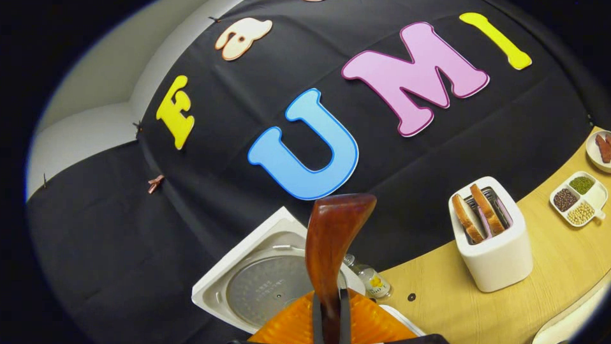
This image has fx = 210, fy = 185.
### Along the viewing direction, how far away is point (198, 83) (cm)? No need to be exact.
about 69 centimetres

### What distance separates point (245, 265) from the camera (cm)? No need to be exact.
about 23 centimetres

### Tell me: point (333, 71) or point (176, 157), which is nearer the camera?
point (333, 71)

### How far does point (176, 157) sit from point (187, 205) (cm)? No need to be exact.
about 22 centimetres

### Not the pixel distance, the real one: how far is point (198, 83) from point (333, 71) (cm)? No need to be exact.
about 55 centimetres

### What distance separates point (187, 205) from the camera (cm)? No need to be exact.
about 71 centimetres

